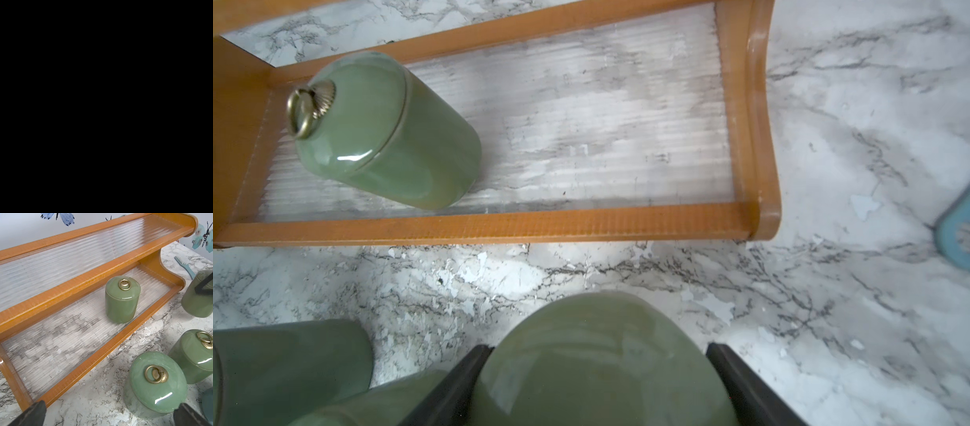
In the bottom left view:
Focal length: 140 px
Aiming the tool tip at the sage green canister at pixel (201,305) without moving forward requires 7.6 inches to the right and 0.1 inches up.
To be level with the sage green canister at pixel (201,305), the gripper must still advance 8.5 inches.
